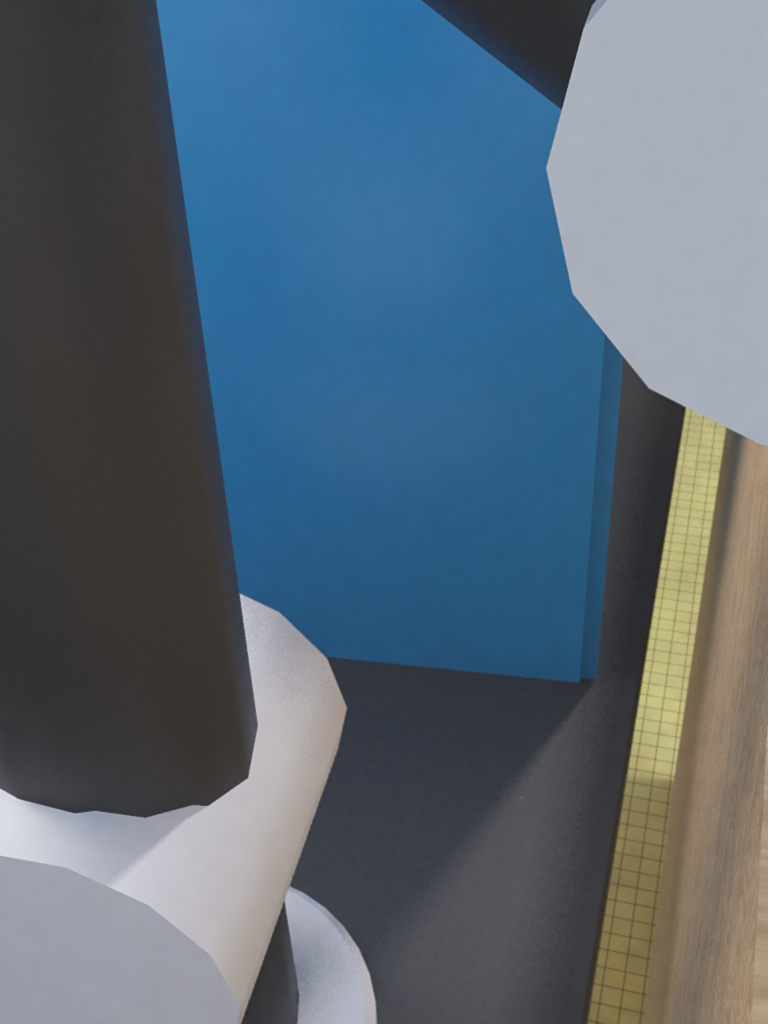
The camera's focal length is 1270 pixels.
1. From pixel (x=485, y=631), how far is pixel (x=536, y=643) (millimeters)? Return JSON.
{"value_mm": 27}
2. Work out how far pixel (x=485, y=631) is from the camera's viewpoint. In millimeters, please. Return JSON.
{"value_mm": 650}
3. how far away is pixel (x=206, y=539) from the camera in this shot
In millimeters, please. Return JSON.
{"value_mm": 318}
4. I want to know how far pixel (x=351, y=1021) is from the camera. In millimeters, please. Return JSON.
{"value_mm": 479}
